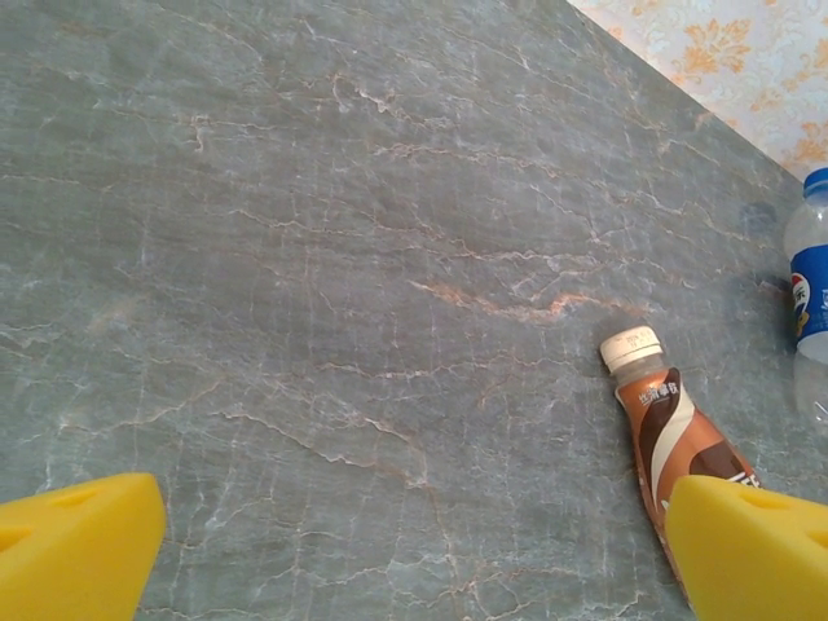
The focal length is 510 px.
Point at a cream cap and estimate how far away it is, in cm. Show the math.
Pixel: (625, 348)
Edge pixels: (602, 358), (656, 336)
Span in pixels = √((656 − 602)² + (358 − 336)²) = 58 px
Real span ≈ 3.2 cm
Distance = focal length × real span ÷ span in pixels = 510 × 3.2 ÷ 58 = 28.1 cm
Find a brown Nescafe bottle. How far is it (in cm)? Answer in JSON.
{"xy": [677, 443], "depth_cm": 26.5}
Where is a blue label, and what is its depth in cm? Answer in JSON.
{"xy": [809, 265], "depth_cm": 38.9}
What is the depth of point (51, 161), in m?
0.223
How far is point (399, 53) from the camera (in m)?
0.328
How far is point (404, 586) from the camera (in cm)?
22.7
